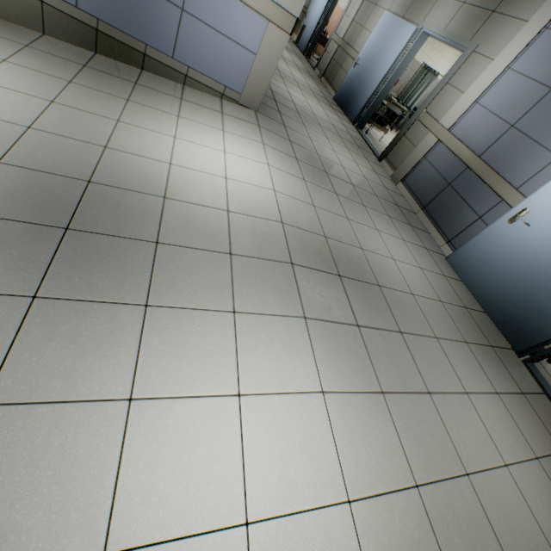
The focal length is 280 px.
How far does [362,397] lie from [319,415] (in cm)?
37

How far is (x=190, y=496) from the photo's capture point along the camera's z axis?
111cm

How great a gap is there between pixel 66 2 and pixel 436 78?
430 inches

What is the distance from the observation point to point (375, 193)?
442 centimetres

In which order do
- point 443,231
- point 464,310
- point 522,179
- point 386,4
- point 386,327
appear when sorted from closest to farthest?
point 386,327 → point 464,310 → point 522,179 → point 443,231 → point 386,4

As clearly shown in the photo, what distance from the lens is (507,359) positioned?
9.96ft

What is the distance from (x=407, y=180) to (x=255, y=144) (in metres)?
3.24

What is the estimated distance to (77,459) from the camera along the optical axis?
105 centimetres

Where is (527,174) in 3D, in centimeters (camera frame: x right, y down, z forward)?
(320, -128, 350)

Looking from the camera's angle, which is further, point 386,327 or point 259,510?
point 386,327

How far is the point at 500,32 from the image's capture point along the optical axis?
4.15 metres

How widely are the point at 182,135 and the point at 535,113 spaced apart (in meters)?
4.42

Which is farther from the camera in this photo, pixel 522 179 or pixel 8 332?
pixel 522 179

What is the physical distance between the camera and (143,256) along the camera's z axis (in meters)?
1.74

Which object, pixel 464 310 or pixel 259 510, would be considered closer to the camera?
pixel 259 510

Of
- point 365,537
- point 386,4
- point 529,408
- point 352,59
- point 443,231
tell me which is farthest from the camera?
point 352,59

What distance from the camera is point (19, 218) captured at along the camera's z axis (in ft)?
5.23

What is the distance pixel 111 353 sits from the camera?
4.35 feet

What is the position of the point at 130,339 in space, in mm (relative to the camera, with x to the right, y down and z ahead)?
(-737, 326, 1399)

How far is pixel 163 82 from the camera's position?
350cm

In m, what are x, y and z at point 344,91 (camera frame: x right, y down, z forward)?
(1.82, -4.83, 7.25)

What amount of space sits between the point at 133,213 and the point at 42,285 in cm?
74

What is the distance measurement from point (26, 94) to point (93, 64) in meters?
1.16
